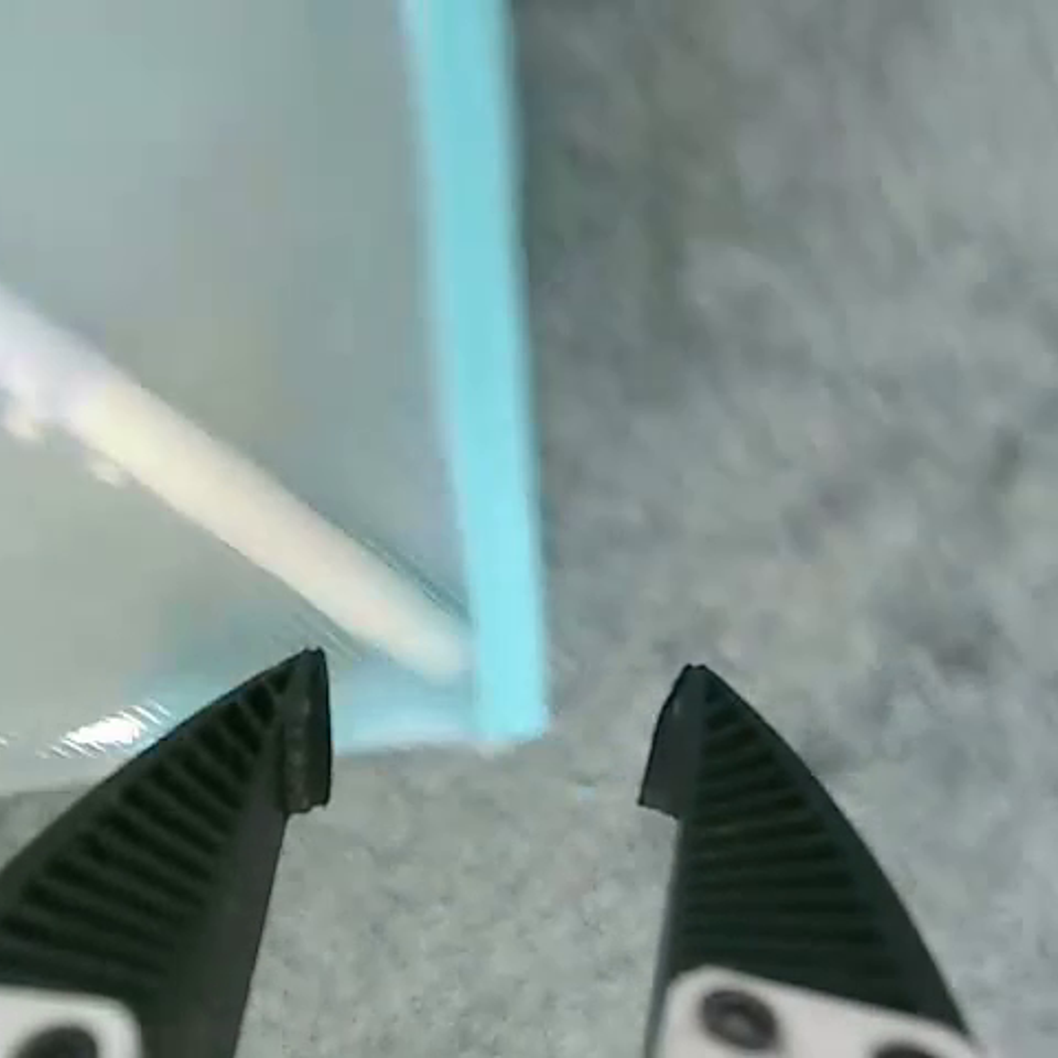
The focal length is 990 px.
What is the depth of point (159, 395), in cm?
15.0
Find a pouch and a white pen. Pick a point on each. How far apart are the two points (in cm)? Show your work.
Pouch: pixel (466, 331), depth ≈ 14.9 cm
White pen: pixel (122, 422), depth ≈ 15.1 cm
Gap in the image plane ≈ 5.4 cm
Depth gap = 15.1 - 14.9 = 0.2 cm
Straight-line distance = √(gap in the image plane² + depth gap²) = √(5.4² + 0.2²) = 5.4 cm
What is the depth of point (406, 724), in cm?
16.7
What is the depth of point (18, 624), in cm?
15.8
